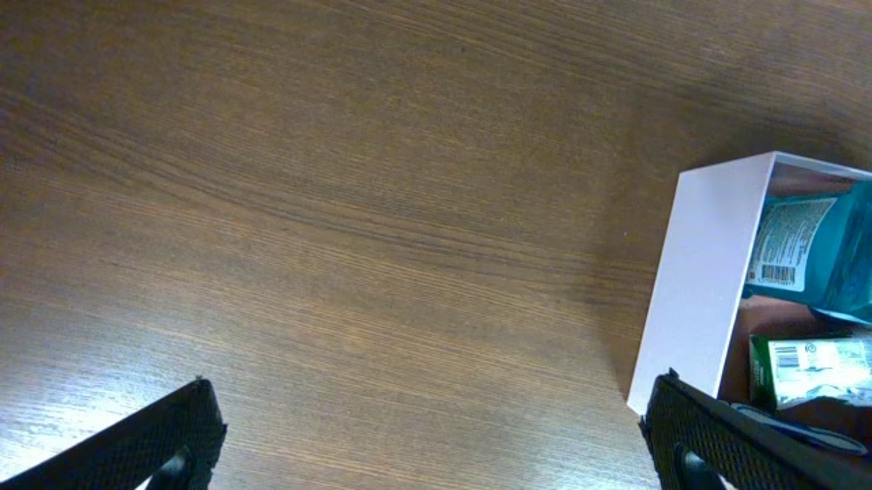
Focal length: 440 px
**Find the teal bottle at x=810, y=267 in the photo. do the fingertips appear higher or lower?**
lower

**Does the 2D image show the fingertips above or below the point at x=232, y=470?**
above

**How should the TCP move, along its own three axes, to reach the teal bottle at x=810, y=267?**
21.4 cm to the right, then 4.9 cm down, then 15.0 cm forward

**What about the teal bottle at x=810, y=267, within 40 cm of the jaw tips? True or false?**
true

